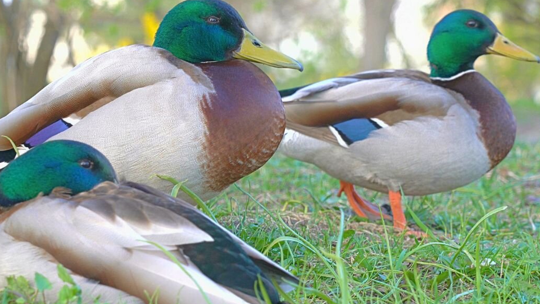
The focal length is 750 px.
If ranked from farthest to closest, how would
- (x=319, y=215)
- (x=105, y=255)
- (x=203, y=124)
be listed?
(x=319, y=215), (x=203, y=124), (x=105, y=255)

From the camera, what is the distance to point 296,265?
273cm

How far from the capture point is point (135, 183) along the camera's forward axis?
91.6 inches

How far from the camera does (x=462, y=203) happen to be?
14.2 ft

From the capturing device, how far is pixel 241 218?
3395 millimetres

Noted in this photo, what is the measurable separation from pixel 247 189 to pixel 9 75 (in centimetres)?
457

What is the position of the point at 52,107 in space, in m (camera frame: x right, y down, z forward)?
(-0.81, -0.16, 2.79)

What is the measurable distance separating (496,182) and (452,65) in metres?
1.17

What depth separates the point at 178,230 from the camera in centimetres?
198

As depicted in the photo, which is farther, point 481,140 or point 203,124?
point 481,140

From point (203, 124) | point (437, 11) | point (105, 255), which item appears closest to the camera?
point (105, 255)

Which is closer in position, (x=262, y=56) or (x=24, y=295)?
(x=24, y=295)

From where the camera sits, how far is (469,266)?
2.76 m

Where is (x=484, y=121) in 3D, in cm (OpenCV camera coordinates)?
(106, -15, 374)

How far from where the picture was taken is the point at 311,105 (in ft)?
12.4

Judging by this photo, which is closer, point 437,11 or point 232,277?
point 232,277

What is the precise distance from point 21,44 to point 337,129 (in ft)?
17.1

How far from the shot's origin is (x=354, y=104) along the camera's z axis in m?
3.75

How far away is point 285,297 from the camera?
2091 mm

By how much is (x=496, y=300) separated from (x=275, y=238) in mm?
880

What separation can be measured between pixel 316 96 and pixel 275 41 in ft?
55.1

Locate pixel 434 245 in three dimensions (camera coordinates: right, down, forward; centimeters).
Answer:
(66, 37, 302)

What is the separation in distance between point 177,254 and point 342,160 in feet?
6.30
